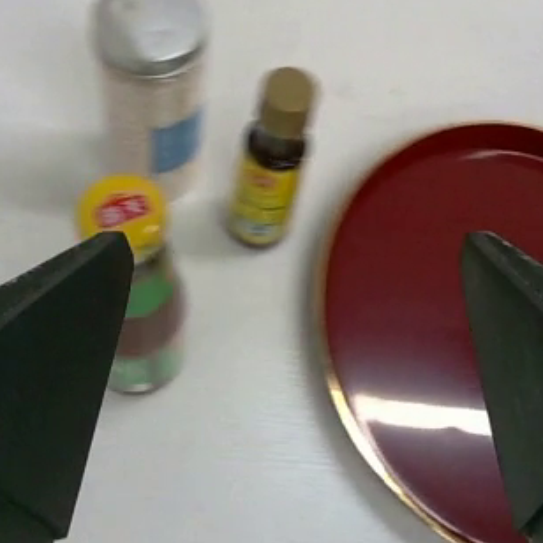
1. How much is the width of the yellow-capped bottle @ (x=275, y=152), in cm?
Close to 3.2cm.
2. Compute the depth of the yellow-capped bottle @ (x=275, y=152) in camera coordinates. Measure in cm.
It's roughly 36.3cm from the lens.
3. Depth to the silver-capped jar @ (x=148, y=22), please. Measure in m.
Approximately 0.346m.
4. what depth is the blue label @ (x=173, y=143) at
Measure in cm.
Estimated at 40.2cm.
